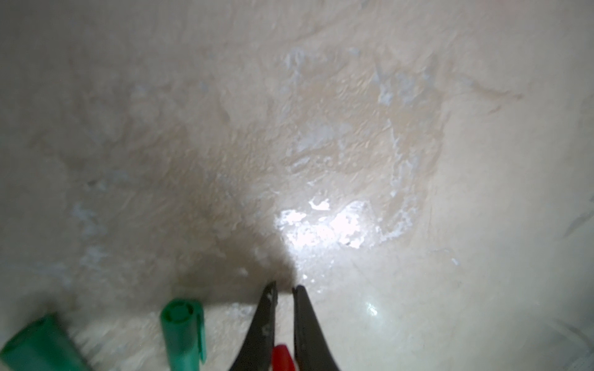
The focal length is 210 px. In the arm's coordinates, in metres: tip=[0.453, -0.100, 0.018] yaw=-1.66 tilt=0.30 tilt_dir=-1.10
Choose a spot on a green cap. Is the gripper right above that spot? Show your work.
Green cap: at (182, 314)
Going straight down, the gripper lands at: (281, 291)
Gap right in the image ≈ -0.040 m
Gap up in the image ≈ 0.007 m (measured in the arm's xy plane; from this camera angle, the point appears below the landing spot)
Image right, in the arm's axes = (cos(yaw), sin(yaw)) = (cos(-1.66), sin(-1.66)) = (-0.089, -0.996)
Image up, in the arm's axes = (-sin(yaw), cos(yaw)) = (0.996, -0.089)
Move = gap right * image right + gap up * image up = -0.040 * (-0.089, -0.996) + 0.007 * (0.996, -0.089) = (0.011, 0.039) m
Target = tip + move = (0.453, -0.100) + (0.011, 0.039) = (0.464, -0.061) m
Length of the move = sqrt(0.011^2 + 0.039^2) = 0.041 m
Lined up (within 0.02 m)? 0.041 >= 0.02, so no
